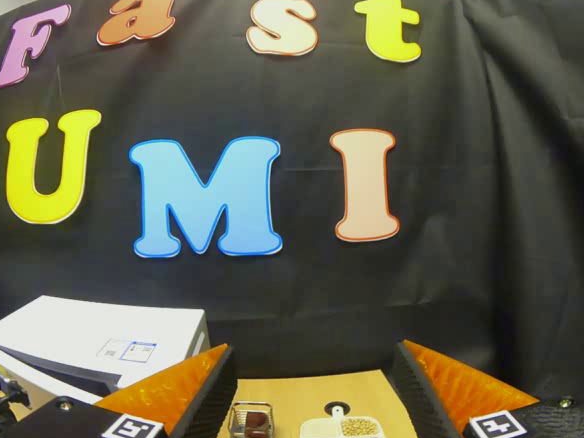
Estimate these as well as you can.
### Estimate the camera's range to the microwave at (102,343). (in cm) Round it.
42 centimetres

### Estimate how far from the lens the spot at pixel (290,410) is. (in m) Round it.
0.57 metres

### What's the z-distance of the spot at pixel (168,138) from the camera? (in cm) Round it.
67 centimetres

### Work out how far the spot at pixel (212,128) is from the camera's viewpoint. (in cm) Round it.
68 centimetres

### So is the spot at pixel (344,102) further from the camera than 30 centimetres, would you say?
Yep

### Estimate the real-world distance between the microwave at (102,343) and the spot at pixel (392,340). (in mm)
677 millimetres

